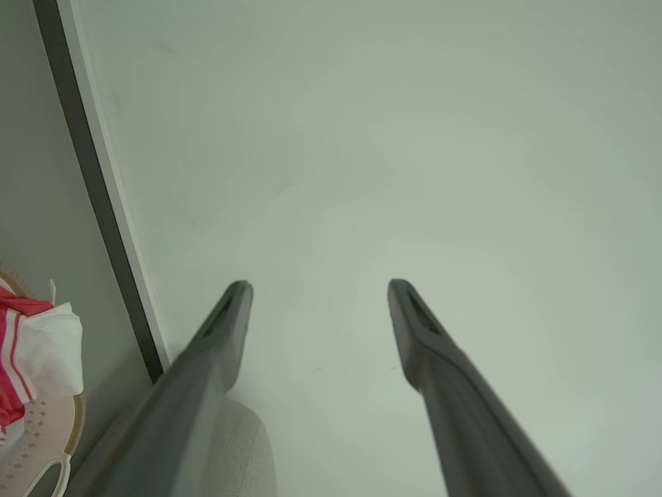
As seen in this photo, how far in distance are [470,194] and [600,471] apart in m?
0.869

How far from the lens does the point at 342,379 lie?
0.781 m

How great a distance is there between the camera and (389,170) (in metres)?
0.558

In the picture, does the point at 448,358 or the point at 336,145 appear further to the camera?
the point at 336,145

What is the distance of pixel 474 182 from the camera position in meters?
0.559

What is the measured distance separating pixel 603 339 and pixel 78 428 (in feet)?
2.997

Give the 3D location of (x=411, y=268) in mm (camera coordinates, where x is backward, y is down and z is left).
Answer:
(-637, 38, -150)

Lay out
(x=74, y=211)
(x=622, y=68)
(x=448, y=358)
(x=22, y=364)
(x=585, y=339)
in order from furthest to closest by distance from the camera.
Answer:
(x=585, y=339) > (x=74, y=211) > (x=622, y=68) > (x=22, y=364) > (x=448, y=358)

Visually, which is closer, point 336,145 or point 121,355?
point 336,145

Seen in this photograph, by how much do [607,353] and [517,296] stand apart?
24.1 centimetres

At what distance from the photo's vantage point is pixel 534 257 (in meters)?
0.608

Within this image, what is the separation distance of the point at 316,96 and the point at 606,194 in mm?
484

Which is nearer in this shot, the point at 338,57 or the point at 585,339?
the point at 338,57

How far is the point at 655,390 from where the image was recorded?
71.3 centimetres

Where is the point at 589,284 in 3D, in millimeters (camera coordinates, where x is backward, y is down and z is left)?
(-623, 66, -472)

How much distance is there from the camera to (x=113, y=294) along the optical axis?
0.679 meters

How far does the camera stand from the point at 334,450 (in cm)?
90.5

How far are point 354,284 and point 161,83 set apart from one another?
0.477 metres

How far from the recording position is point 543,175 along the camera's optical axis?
1.790ft

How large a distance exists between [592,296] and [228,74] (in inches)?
29.16

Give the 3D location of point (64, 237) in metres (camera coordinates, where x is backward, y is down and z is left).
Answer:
(-0.552, -0.021, 0.463)

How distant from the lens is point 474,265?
24.62 inches

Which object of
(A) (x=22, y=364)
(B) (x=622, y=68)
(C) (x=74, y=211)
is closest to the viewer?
(A) (x=22, y=364)
